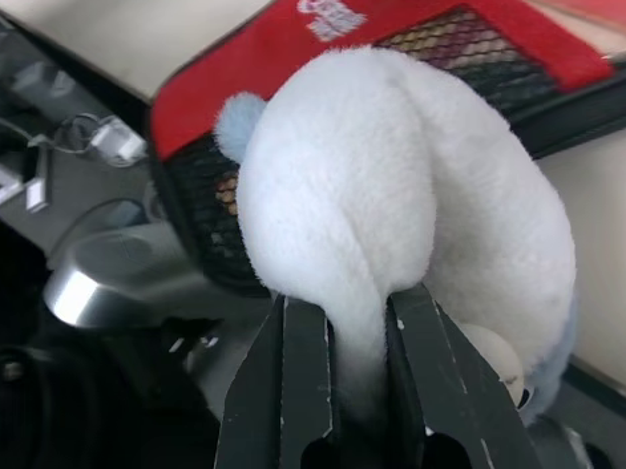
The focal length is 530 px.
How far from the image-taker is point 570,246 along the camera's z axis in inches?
4.03

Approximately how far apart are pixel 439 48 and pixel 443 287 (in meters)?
0.094

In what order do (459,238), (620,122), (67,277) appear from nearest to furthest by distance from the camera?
(459,238) → (620,122) → (67,277)

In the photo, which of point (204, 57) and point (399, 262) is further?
point (204, 57)

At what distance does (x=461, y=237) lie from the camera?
0.095m

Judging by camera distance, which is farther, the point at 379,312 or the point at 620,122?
the point at 620,122

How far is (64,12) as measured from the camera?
1.112 feet

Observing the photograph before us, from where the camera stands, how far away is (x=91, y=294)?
32.1cm

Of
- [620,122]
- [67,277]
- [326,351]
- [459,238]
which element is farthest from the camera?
[67,277]

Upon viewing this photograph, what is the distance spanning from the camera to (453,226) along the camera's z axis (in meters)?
0.094

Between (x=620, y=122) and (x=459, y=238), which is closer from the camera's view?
(x=459, y=238)

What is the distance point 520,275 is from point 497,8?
0.342 feet

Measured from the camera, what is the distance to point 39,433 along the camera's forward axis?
0.694ft

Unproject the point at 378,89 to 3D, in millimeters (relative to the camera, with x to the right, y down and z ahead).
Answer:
(11, -24, 89)

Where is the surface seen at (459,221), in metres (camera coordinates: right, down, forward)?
(0.026, -0.002, 0.094)

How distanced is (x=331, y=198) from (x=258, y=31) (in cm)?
14.4

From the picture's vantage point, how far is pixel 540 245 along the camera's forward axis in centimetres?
9.7

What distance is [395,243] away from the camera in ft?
0.258

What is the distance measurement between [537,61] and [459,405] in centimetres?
12.4

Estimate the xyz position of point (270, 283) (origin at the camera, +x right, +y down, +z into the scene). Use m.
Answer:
(-0.007, 0.008, 0.082)

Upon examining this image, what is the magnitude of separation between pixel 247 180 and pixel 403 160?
2.6 cm

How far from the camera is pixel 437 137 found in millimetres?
93

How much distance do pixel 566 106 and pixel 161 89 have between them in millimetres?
148
